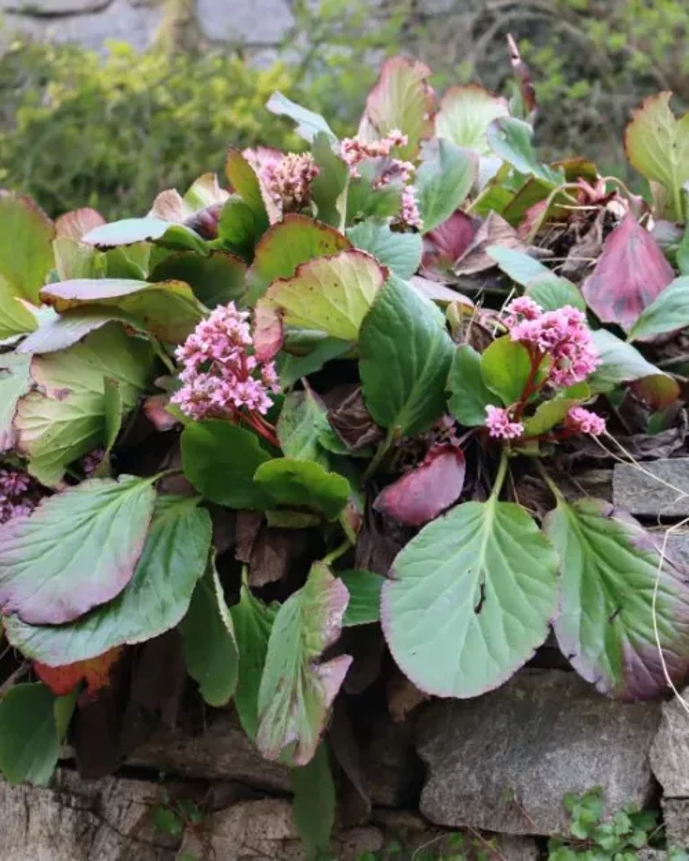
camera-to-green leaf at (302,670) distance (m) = 1.20
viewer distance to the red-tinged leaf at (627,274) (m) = 1.46
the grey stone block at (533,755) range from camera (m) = 1.34
